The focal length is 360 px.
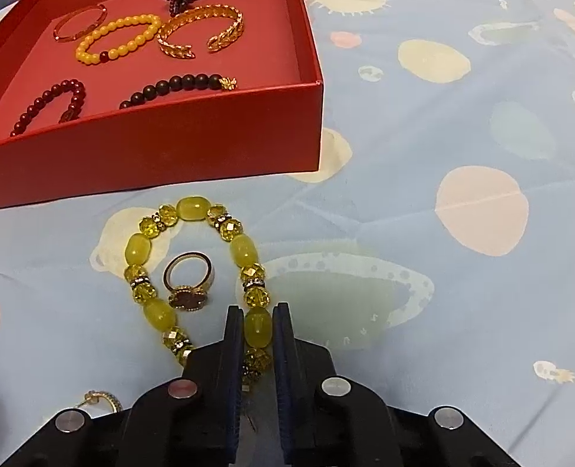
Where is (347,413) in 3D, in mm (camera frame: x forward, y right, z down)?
(72, 14, 39)

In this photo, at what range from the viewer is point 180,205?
15.1 centimetres

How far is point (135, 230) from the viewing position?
0.491ft

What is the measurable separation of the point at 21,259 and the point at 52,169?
5.2 cm

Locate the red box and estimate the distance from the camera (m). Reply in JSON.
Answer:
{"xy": [150, 138], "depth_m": 0.130}

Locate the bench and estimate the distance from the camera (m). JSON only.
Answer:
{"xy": [462, 115], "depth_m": 0.169}

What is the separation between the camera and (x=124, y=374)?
123mm

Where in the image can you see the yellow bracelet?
(244, 251)

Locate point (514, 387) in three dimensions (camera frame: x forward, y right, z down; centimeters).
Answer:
(11.1, 8.8, 5.8)

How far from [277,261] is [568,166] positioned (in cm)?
16.4

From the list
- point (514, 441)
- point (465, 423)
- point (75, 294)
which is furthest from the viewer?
point (75, 294)

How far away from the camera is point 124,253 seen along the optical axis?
0.145 meters

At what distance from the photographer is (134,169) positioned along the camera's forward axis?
0.145m

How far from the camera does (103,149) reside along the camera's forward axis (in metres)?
0.131

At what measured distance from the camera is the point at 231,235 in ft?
0.478

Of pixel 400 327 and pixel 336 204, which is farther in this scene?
pixel 336 204

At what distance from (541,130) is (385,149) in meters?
0.101

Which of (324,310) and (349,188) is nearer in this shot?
(324,310)

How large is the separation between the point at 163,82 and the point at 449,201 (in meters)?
0.161

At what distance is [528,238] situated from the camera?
137 mm
